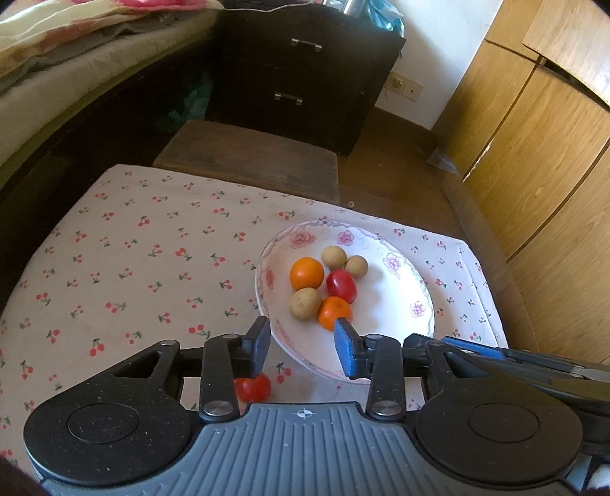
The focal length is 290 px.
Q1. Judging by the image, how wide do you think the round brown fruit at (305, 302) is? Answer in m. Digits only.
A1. 0.03

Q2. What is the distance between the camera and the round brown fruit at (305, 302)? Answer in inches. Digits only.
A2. 10

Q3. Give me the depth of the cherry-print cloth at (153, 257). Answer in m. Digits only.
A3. 0.26

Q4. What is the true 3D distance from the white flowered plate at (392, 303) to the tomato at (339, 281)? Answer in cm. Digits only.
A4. 7

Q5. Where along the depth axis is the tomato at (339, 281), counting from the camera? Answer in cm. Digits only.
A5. 27

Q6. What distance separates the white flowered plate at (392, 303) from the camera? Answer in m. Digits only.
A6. 0.30

